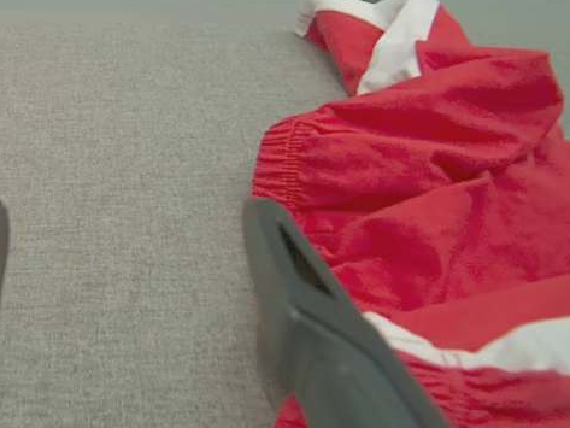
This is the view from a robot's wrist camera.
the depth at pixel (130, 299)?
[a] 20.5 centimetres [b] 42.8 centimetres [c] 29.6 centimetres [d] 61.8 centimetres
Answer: [a]
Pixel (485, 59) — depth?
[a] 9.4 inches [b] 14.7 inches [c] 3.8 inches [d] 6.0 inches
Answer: [a]
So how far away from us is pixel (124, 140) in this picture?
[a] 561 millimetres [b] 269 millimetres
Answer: [b]
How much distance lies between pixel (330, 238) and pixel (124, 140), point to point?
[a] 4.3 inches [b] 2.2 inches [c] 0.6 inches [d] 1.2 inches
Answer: [a]
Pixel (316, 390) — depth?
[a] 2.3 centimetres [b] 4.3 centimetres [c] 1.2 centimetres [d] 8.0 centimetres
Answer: [d]
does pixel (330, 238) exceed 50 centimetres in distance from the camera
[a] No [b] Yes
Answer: [a]
